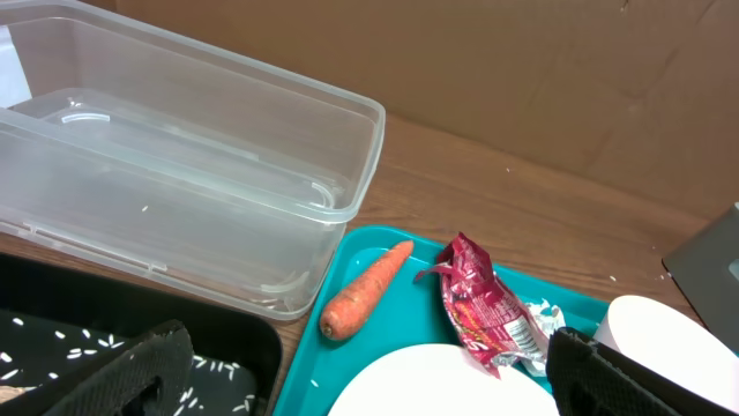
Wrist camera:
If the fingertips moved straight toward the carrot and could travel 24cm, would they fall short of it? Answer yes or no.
No.
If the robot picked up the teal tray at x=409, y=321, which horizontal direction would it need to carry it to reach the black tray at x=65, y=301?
left
